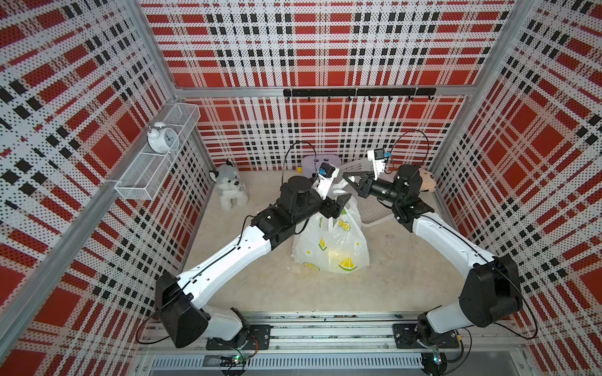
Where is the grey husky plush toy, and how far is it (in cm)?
(233, 190), 100.9 cm
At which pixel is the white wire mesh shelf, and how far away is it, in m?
(183, 118), 0.919 m
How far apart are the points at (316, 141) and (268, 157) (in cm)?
27.5
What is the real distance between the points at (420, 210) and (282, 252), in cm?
57.4
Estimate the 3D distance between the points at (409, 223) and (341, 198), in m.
0.191
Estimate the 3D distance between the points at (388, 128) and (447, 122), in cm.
26.1
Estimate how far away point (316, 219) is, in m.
0.746
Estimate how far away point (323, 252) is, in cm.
80.2
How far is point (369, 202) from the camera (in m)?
1.104
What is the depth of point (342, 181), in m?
0.749
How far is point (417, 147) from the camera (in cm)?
117.4
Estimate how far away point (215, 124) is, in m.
1.048
